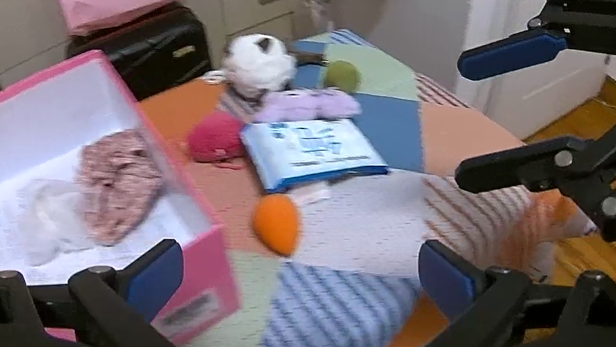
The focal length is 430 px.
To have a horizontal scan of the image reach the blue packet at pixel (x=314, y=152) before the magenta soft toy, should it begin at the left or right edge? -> right
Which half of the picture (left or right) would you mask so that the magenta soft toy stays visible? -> right
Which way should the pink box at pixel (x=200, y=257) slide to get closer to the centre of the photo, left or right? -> right
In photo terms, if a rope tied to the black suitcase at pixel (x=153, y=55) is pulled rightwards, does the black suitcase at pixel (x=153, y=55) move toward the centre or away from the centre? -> toward the centre
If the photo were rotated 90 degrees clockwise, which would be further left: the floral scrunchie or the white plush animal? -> the floral scrunchie
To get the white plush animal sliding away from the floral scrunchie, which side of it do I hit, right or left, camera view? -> left
